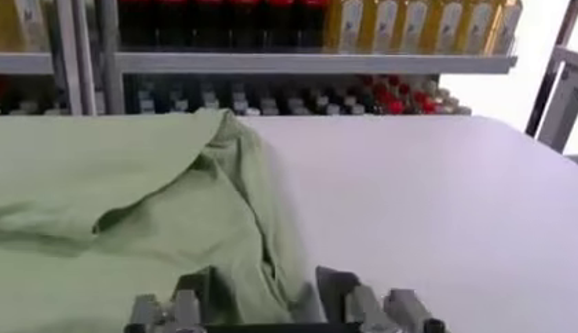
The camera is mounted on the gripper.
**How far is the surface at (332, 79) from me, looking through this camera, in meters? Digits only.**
1.241

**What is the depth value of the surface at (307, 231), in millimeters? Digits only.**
274

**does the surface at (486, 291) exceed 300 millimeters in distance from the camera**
no

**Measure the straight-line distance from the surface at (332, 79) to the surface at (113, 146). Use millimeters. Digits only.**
960

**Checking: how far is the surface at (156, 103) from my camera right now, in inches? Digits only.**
42.9

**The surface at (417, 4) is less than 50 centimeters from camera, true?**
no

